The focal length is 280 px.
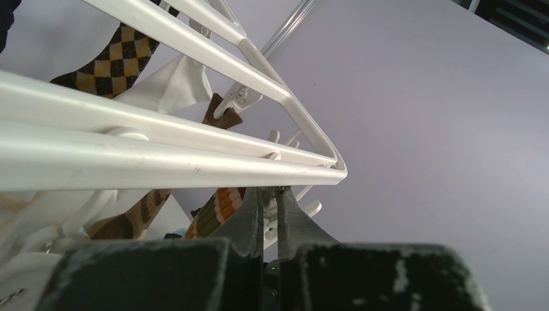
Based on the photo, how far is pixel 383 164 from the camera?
721 millimetres

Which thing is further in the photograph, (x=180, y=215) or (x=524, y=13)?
(x=524, y=13)

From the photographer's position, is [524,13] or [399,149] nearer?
[399,149]

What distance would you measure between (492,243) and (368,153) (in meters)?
0.337

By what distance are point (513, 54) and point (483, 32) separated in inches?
3.26

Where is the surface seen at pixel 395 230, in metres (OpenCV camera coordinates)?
(0.299, 0.185, 0.693)

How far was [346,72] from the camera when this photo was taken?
0.791 m

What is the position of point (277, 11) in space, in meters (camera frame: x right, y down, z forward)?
(0.005, -0.439, 0.840)

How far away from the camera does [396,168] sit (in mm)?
707

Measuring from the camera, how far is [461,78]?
0.673 m

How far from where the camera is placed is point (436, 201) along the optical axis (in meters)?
0.667

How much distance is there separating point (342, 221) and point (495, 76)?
0.503 meters

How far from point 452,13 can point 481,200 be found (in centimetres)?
46.8

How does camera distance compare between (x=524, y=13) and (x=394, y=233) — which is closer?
(x=394, y=233)

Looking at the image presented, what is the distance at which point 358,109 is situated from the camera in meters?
0.763

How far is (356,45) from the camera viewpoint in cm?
78.9

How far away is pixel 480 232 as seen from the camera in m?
0.626
